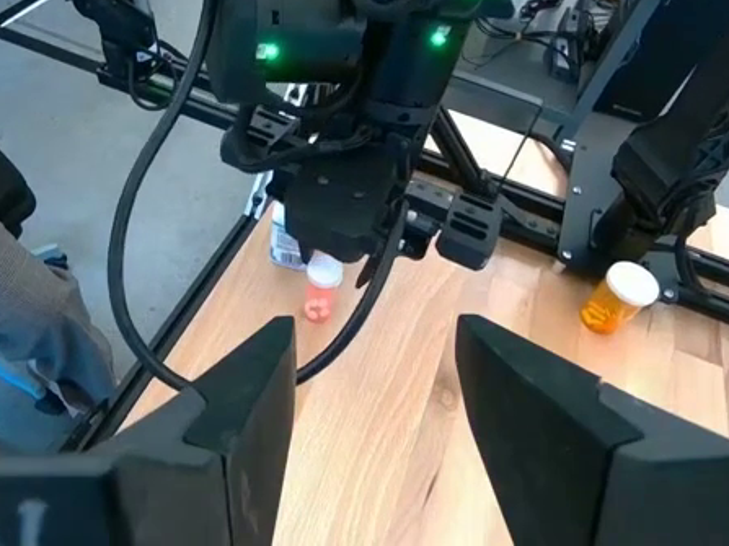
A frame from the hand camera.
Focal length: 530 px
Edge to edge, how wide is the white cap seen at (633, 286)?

About 4.6 centimetres.

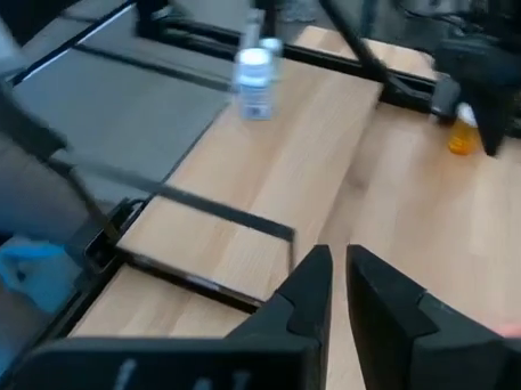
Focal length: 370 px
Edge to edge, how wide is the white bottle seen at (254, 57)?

About 4.3 centimetres.

